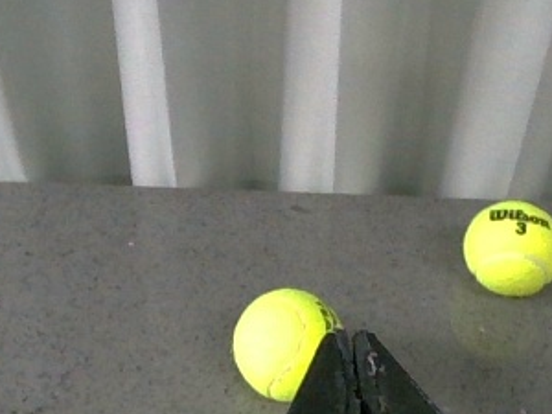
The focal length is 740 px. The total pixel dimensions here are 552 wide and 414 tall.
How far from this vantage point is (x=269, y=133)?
0.634 meters

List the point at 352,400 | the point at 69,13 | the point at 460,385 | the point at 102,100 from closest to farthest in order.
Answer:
the point at 352,400, the point at 460,385, the point at 69,13, the point at 102,100

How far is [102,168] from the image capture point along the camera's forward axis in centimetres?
67.2

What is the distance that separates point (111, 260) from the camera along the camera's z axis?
563 millimetres

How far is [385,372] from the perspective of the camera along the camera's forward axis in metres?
0.089

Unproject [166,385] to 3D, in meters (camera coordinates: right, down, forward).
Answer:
(-0.069, 0.112, 0.460)

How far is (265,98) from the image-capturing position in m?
0.614

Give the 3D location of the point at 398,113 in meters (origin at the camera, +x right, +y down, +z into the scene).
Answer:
(0.102, -0.078, 0.614)

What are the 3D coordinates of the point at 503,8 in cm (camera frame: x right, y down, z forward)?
(17.0, -14.9, 55.0)

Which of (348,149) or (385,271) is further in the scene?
(348,149)

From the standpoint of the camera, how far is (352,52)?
564mm

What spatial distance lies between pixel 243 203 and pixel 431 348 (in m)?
0.217

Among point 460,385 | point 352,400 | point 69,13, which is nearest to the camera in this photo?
point 352,400

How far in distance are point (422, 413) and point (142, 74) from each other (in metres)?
0.531

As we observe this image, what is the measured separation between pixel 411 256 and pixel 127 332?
22.9cm

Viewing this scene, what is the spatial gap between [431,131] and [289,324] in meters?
0.274

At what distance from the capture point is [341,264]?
57.1 cm

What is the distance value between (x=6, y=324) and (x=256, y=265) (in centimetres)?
18.5

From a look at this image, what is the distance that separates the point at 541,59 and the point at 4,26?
41.6cm

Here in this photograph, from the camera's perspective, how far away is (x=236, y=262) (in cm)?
56.7

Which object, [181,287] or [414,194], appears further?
[414,194]

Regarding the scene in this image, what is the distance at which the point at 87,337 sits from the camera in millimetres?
491

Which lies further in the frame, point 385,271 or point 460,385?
point 385,271
